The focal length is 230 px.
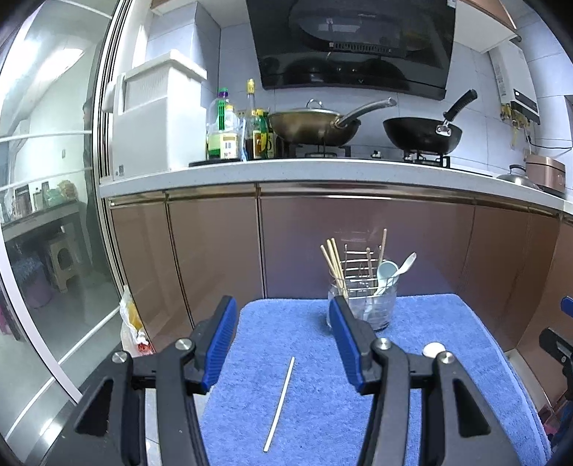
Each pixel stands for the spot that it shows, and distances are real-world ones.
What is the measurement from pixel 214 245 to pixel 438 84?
1.168 m

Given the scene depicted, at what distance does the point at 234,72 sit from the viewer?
2.983 feet

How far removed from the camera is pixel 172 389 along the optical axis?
5.0 cm

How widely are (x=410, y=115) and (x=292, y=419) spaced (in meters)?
1.191

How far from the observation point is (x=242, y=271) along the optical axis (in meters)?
0.566

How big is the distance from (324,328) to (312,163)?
0.350m

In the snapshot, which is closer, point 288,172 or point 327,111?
point 288,172

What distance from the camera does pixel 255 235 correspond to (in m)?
0.533

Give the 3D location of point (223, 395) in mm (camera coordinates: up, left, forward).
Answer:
(-259, 101, 284)

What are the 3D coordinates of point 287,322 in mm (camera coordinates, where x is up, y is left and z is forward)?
(-198, -2, 474)

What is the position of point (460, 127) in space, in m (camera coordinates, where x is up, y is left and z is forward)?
(0.557, -0.903, 0.821)

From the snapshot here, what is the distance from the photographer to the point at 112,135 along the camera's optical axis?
500 mm

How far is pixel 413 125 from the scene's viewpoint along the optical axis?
0.581 metres

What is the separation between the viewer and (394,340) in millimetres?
384

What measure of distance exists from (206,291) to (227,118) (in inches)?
21.20

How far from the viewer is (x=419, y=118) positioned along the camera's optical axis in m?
0.548

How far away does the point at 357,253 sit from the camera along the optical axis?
51.2cm

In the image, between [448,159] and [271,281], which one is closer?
[271,281]

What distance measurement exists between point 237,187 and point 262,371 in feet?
1.273

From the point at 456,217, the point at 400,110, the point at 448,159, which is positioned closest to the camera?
the point at 456,217

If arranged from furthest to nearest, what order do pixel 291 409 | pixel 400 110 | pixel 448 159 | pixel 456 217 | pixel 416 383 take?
1. pixel 400 110
2. pixel 448 159
3. pixel 456 217
4. pixel 291 409
5. pixel 416 383

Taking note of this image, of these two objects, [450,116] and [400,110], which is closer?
[450,116]

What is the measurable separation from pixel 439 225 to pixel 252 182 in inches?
18.19
